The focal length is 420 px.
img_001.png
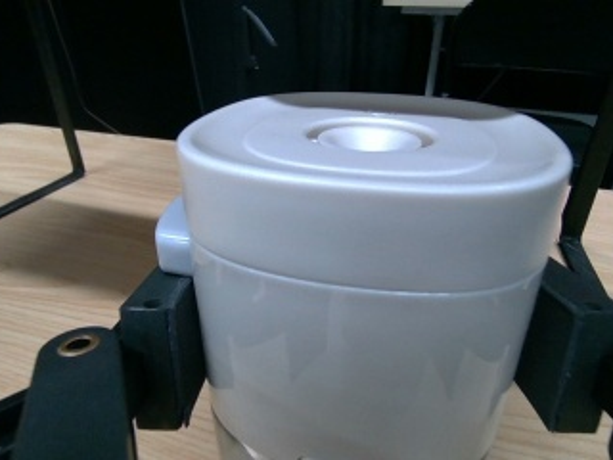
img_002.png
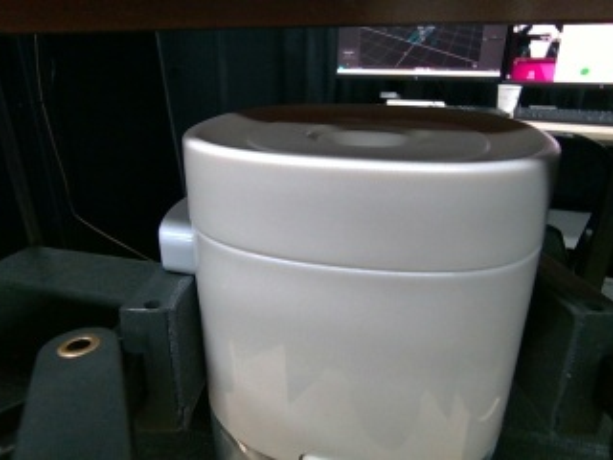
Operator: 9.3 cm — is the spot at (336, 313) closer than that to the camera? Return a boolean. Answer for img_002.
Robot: true
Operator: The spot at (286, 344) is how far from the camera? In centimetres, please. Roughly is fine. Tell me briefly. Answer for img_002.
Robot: The spot at (286, 344) sits about 7 cm away.
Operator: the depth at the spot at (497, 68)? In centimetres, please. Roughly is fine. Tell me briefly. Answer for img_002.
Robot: Close to 138 cm.
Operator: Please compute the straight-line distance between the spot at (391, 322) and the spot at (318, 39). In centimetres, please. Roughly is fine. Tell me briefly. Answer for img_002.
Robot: They're about 175 cm apart.
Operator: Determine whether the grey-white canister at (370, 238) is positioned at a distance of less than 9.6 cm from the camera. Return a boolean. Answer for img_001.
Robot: true
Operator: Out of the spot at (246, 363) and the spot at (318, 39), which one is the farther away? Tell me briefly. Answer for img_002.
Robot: That's the spot at (318, 39).
